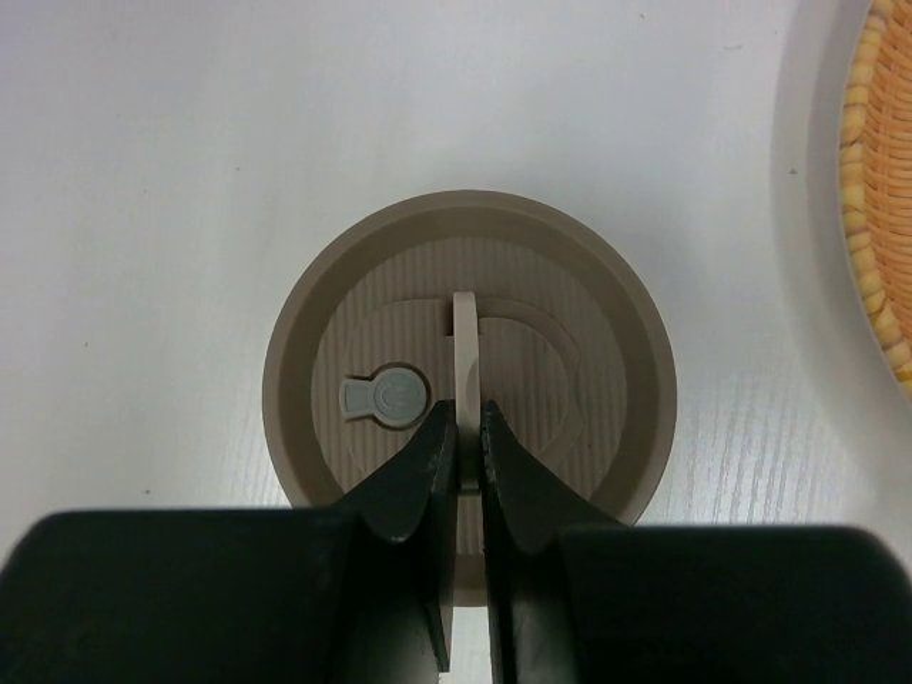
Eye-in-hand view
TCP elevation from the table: 69 millimetres
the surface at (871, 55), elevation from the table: 31 millimetres
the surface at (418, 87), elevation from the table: 0 millimetres
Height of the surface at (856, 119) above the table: 31 millimetres
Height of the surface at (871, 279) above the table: 32 millimetres
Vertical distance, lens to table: 217 millimetres
